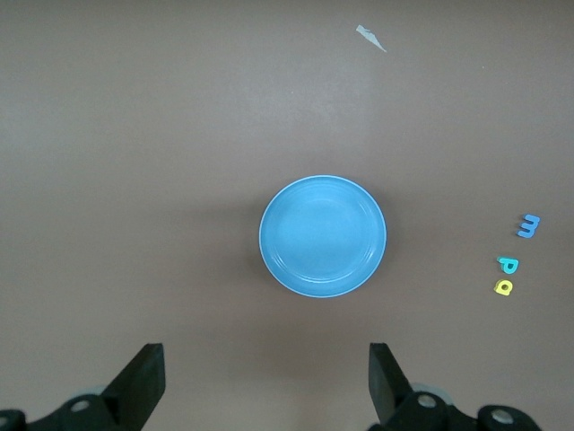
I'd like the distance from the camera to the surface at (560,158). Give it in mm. 528 millimeters
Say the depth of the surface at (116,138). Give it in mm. 540 millimeters
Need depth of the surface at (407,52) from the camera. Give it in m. 0.50 meters
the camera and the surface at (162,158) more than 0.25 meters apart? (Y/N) Y
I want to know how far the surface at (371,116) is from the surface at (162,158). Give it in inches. 13 inches
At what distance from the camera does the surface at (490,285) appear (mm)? 574 millimeters
